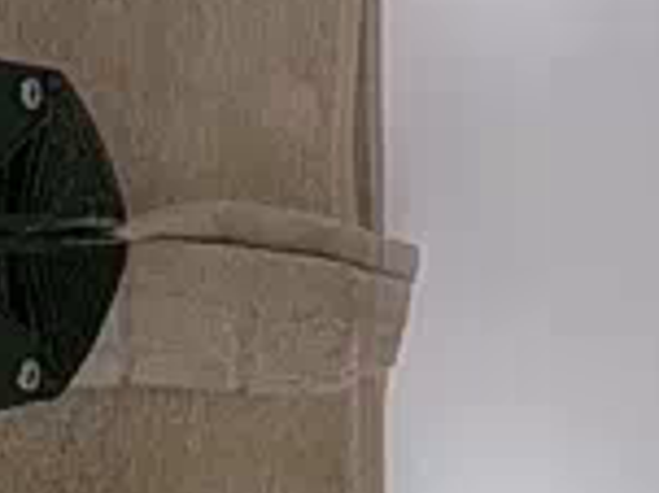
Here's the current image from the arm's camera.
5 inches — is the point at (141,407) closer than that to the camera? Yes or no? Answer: no
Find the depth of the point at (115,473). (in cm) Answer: ~26 centimeters
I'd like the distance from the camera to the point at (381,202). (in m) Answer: ~0.31 meters
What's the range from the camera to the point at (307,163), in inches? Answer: ~11 inches
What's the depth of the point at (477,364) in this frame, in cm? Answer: ~32 centimeters
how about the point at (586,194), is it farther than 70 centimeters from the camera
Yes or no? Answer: no
